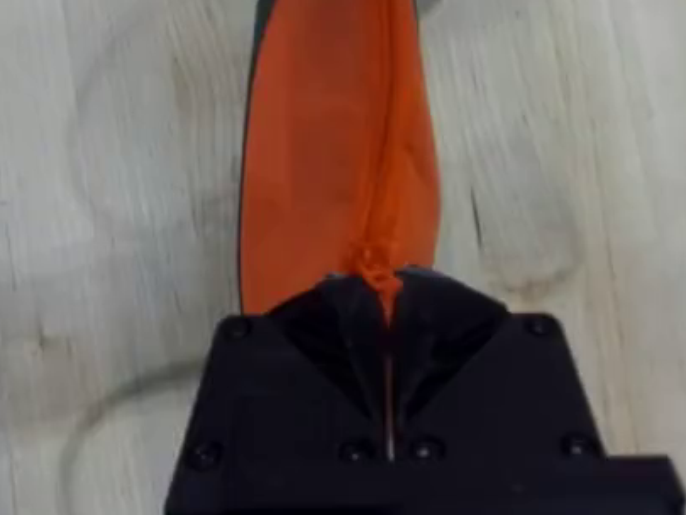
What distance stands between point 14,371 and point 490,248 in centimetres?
22.9

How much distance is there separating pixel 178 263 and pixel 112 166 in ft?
0.182

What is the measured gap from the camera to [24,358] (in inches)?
11.53

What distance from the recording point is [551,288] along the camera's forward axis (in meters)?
0.305

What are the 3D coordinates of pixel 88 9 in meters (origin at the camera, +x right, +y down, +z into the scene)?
(-0.122, -0.120, 0.303)

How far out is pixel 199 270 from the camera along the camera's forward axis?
0.979ft

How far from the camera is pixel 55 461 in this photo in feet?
0.954

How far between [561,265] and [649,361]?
0.216 ft

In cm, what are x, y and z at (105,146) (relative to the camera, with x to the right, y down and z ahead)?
(-11.2, -5.3, 30.0)

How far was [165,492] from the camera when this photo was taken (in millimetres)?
292

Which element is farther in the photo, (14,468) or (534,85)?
(534,85)

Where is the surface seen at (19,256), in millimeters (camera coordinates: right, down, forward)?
(-148, -1, 295)

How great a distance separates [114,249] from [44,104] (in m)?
0.077

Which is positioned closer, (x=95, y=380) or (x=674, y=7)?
(x=95, y=380)

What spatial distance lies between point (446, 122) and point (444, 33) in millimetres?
47

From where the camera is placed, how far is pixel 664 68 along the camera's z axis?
0.314 meters

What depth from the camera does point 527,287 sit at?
0.304 meters

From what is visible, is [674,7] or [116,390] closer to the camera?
[116,390]

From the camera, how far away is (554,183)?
30.8 cm

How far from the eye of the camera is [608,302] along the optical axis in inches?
12.03

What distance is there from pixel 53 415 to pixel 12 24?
0.185m
